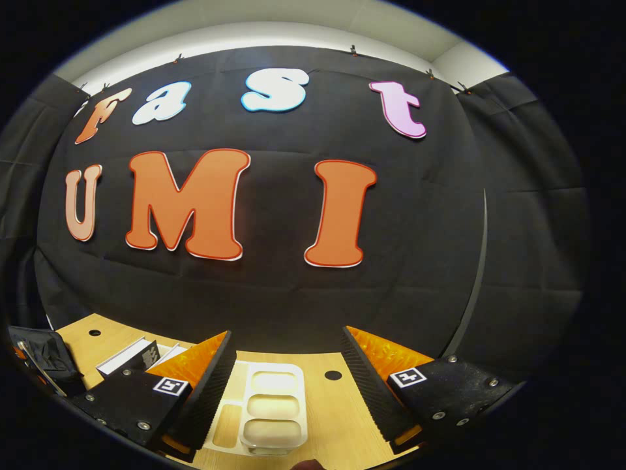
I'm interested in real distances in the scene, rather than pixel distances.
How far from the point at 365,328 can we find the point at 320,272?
30.1 cm

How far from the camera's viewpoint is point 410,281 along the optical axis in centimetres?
61.9

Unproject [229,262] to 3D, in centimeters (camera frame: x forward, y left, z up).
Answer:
(50.8, 21.5, -8.2)

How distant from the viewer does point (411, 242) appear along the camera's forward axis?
592mm

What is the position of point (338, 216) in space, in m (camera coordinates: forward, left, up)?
(0.533, -0.067, 0.054)

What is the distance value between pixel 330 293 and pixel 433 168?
55.9cm

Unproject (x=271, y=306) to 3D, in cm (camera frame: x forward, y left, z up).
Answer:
(55.5, 11.3, -23.2)

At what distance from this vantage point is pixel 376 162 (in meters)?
0.536

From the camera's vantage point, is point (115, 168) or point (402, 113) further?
point (402, 113)

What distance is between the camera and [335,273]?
56.4 centimetres

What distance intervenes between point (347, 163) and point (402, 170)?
179 mm

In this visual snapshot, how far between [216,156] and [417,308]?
32.91 inches

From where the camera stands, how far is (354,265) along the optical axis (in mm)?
569

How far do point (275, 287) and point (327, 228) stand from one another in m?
0.226

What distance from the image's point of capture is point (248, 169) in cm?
47.2

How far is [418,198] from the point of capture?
1.885 feet

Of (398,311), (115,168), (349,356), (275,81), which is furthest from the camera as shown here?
(398,311)

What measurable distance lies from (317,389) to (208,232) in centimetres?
56.7

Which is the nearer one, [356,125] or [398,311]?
[356,125]

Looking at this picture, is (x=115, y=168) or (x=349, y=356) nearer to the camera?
(x=349, y=356)

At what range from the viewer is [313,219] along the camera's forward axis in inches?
20.65

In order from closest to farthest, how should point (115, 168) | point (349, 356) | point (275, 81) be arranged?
point (349, 356), point (115, 168), point (275, 81)

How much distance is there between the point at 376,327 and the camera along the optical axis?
0.637 metres
